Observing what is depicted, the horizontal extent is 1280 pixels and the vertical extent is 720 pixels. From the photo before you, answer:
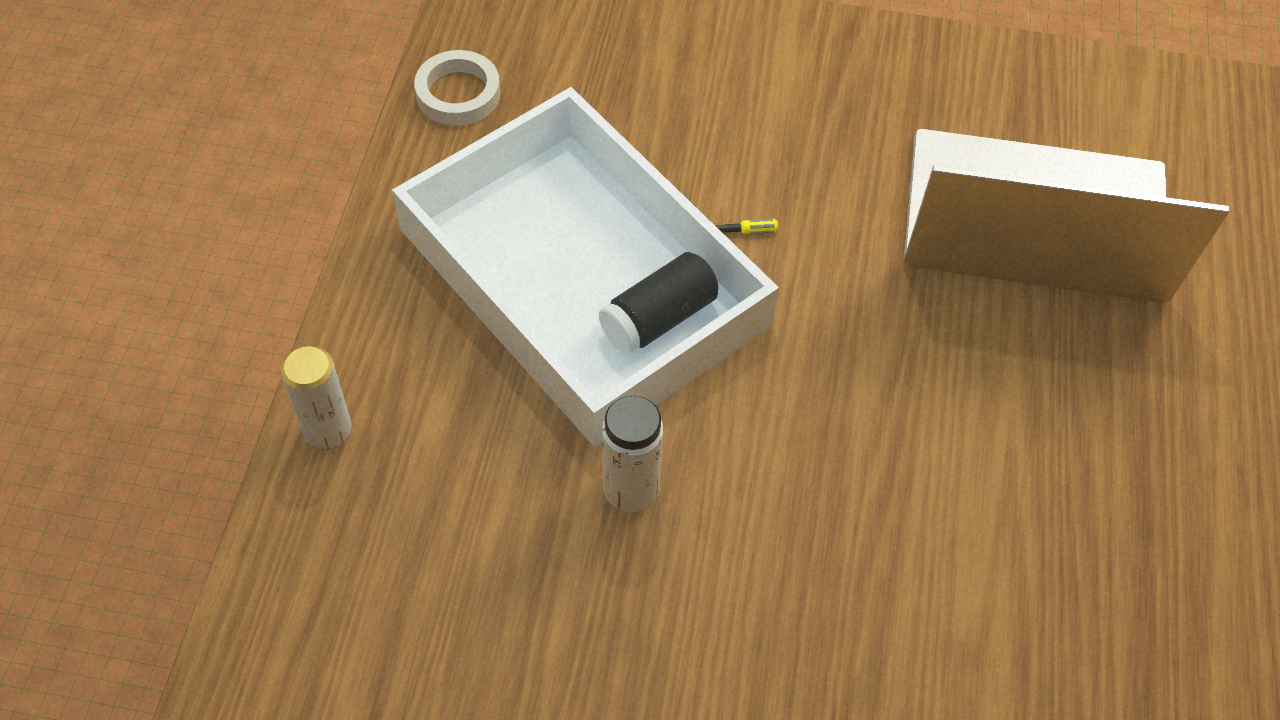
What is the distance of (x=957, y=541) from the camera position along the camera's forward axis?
154.0cm

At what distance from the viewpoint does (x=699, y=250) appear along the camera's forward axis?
1.706m

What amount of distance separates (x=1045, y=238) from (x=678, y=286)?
1.356ft

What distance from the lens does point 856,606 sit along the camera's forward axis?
59.00 inches

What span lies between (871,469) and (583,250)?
1.413 feet

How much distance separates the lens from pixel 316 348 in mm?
1497

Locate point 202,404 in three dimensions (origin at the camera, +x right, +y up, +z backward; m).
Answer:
(-0.781, -0.079, -2.605)

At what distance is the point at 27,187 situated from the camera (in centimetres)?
286.2

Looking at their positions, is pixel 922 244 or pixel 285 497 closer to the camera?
pixel 285 497

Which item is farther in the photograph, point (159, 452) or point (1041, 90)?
point (159, 452)

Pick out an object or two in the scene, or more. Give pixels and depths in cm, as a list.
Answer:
- screwdriver (751, 226): 173.9 cm
- laptop (1051, 217): 159.2 cm

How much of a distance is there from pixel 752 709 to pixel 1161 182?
33.45 inches

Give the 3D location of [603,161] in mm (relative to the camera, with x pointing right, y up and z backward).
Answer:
(-45, 243, -1789)

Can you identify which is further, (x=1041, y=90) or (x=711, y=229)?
(x=1041, y=90)

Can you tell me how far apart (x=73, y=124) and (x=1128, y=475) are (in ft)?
7.362

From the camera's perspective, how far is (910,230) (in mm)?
1745

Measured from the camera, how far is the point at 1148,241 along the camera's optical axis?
1.601 meters

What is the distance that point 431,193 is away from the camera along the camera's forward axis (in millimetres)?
1720
